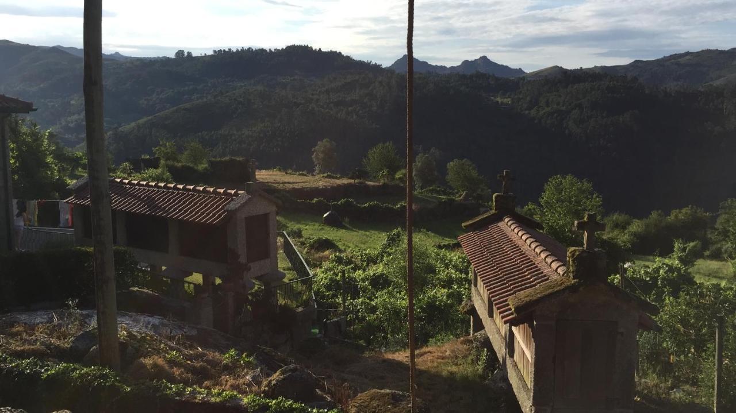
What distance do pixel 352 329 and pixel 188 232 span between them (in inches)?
258

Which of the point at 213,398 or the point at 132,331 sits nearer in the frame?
the point at 213,398

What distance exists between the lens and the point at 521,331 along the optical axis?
9844 millimetres

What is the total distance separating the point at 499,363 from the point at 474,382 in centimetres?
72

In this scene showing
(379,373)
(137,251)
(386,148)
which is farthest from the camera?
(386,148)

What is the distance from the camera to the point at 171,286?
14602mm

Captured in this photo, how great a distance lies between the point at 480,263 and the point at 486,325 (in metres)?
2.14

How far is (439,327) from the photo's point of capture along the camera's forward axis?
18.2 m

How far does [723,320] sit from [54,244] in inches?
695

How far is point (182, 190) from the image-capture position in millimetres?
15867

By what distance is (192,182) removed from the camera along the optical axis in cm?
4822

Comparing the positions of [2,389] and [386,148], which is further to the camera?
[386,148]

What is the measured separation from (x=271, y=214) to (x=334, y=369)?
14.8ft

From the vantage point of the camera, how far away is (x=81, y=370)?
306 inches

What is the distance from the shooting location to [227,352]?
1072 centimetres

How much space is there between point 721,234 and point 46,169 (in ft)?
169

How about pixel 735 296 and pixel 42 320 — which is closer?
pixel 42 320

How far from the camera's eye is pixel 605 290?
26.2ft

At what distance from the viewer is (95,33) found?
7.53 meters

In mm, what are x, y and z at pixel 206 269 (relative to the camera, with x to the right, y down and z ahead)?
(-4345, 1704, 14930)

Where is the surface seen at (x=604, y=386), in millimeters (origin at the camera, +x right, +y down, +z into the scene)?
(3553, 2709, 8344)

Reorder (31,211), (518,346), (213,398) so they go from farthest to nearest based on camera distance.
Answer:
(31,211), (518,346), (213,398)

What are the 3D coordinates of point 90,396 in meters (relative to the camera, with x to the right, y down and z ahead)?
(-3.75, 2.57, 7.50)
